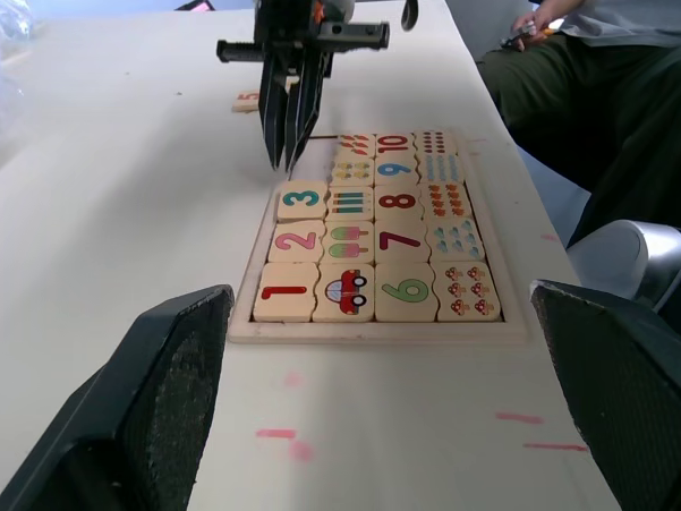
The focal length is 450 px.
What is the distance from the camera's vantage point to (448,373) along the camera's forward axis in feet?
0.597

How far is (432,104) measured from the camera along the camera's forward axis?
377 mm

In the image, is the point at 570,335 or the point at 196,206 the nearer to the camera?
the point at 570,335

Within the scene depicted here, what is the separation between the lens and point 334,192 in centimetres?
27.7

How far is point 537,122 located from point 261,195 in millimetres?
841

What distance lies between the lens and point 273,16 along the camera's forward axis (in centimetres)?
26.1

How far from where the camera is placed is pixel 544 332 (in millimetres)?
98

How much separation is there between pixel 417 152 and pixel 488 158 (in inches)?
1.93

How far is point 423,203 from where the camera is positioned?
26.4 centimetres

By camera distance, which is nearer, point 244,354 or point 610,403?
point 610,403

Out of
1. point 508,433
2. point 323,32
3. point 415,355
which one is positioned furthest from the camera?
point 323,32

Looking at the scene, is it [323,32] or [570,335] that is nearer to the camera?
[570,335]

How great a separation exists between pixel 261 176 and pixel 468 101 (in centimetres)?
19.6

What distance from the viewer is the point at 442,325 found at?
0.648 feet

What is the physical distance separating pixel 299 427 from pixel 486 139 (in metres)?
0.250

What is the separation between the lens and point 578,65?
93.9 centimetres

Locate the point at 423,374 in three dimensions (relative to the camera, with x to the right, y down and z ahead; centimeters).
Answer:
(3.4, 4.8, 18.2)

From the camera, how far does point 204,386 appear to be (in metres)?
0.083

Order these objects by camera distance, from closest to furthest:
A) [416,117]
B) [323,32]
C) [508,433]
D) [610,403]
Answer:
1. [610,403]
2. [508,433]
3. [323,32]
4. [416,117]

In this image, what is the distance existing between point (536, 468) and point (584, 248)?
33.7 centimetres

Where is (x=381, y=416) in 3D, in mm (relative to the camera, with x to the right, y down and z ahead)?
(16, 61, 170)

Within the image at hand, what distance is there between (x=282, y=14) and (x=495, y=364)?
22.4 cm

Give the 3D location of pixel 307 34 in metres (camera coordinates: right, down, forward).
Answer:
(-0.020, -0.133, 0.266)
